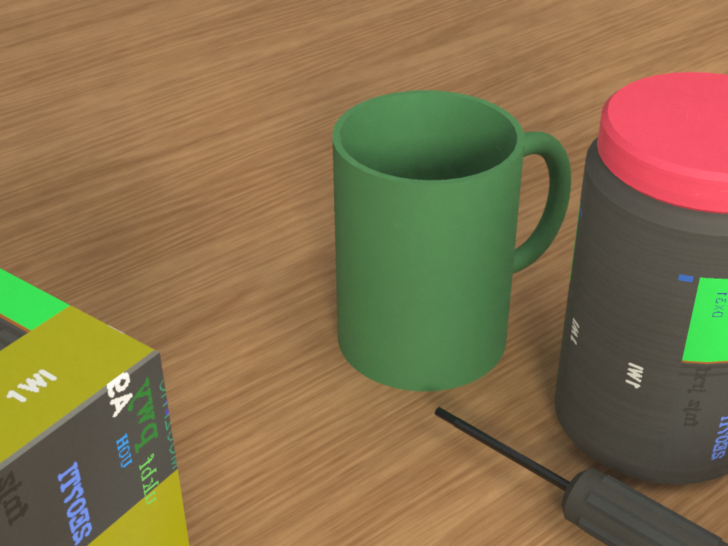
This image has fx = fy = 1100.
Let me know the depth of the mug at (433, 234). About 42.2 cm.
Let me know the depth of the surface at (414, 175). About 49.2 cm.
Let me know the depth of the surface at (229, 456). About 44.0 cm.
Let me know the depth of the surface at (238, 378). About 47.8 cm.
